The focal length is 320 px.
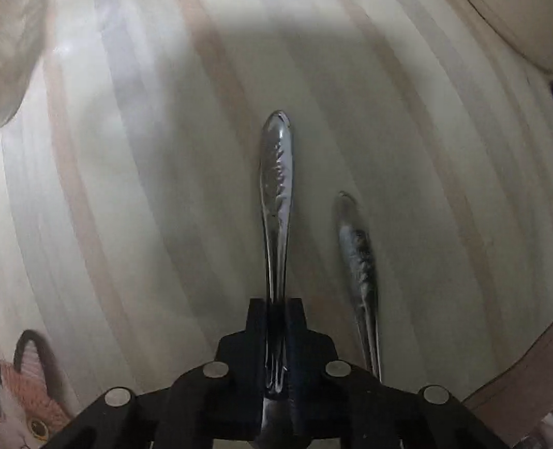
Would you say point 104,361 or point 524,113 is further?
point 524,113

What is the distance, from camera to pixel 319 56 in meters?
0.142

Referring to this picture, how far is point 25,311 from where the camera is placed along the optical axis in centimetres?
12.2

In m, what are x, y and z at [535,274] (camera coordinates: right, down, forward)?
(0.157, 0.030, 0.143)

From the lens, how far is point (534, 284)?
0.142 meters

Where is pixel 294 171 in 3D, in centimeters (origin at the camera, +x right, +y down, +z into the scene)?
(0.8, -2.3, 13.6)

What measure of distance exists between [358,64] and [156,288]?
0.474ft

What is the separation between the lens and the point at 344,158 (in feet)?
0.456

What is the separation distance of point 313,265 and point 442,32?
162 mm

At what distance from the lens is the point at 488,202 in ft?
0.469

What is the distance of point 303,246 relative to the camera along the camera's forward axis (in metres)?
0.135

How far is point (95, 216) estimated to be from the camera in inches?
5.08

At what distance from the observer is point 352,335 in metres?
0.133

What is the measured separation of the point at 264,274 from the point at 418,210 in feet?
0.255

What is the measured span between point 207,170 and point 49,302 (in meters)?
0.104

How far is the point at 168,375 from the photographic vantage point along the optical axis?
0.126m

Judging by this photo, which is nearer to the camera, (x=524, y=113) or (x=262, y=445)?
(x=262, y=445)

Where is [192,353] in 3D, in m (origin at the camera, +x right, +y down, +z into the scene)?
(-0.037, 0.056, 0.128)

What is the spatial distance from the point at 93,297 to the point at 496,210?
8.25 inches

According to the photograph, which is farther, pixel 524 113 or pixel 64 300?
pixel 524 113

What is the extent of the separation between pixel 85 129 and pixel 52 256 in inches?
2.54
